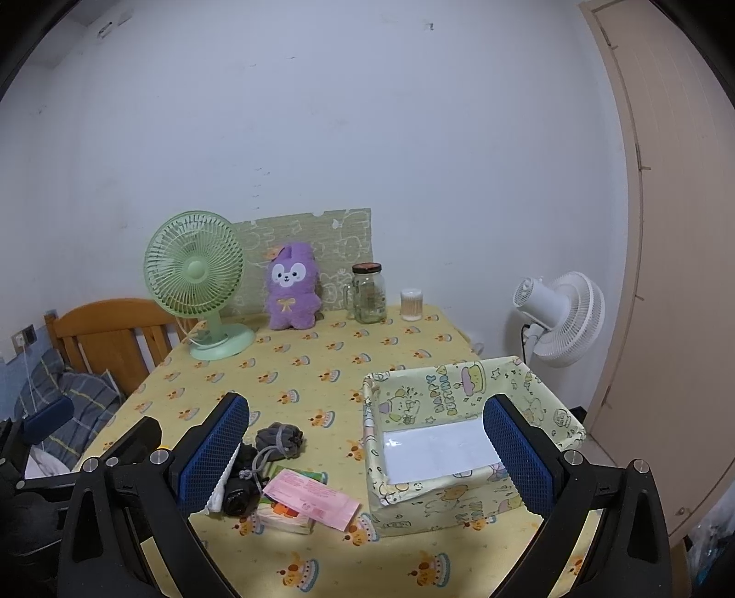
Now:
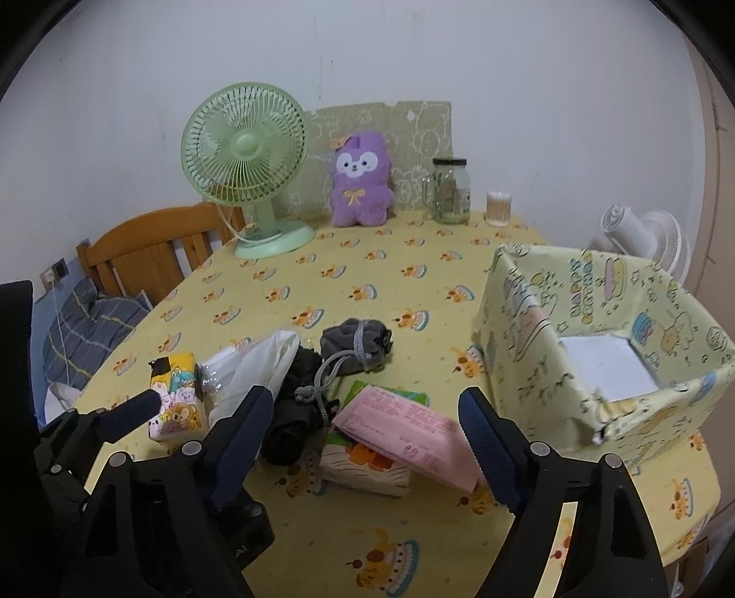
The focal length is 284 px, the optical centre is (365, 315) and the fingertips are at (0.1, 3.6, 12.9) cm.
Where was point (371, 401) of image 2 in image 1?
[285, 478]
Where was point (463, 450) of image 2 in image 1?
[338, 506]
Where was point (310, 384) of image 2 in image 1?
[248, 468]
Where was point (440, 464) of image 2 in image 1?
[322, 514]
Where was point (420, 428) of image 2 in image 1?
[312, 494]
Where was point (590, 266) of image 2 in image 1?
[445, 376]
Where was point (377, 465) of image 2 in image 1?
[289, 515]
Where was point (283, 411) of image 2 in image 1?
[232, 484]
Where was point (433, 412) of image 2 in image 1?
[322, 484]
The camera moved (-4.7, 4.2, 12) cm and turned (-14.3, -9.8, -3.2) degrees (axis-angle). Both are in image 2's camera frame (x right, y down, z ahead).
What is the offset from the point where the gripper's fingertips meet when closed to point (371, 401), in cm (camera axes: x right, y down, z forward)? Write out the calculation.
In image 1: (285, 478)
Lens distortion: too large to triangulate
Depth ≈ 17.7 cm
Right of the camera = (x − centre x) × depth / focal length = (371 − 365) × 17.7 / 284 = 0.4 cm
Down from the camera = (y − centre y) × depth / focal length = (401 − 315) × 17.7 / 284 = 5.4 cm
From the fingertips = (right, down, depth) − fingertips = (0.4, 5.4, 17.7) − (0.1, 3.6, 12.9) = (0.3, 1.8, 4.8) cm
Between the fingers? no
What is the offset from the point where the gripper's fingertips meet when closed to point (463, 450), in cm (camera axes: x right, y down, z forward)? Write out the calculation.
In image 1: (338, 506)
Lens distortion: too large to triangulate
Depth ≈ 14.1 cm
Right of the camera ≈ 5.6 cm
Down from the camera ≈ 7.6 cm
From the fingertips = (right, down, depth) − fingertips = (5.6, 7.6, 14.1) − (0.1, 3.6, 12.9) = (5.5, 4.0, 1.2) cm
Between the fingers? no
